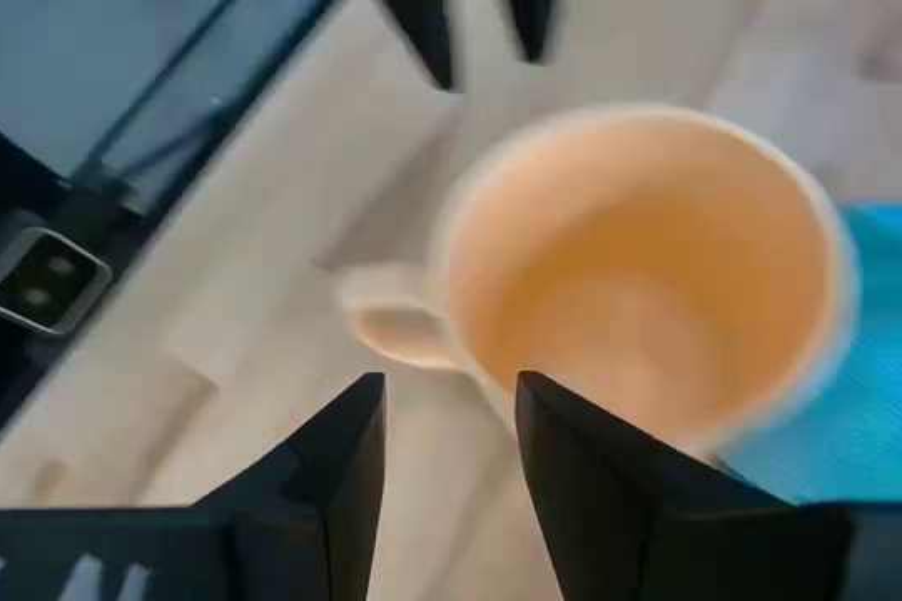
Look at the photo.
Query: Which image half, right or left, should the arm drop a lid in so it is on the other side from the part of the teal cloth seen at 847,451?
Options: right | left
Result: left
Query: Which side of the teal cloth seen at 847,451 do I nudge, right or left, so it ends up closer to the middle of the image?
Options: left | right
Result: right
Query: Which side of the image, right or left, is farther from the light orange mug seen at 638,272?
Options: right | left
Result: left
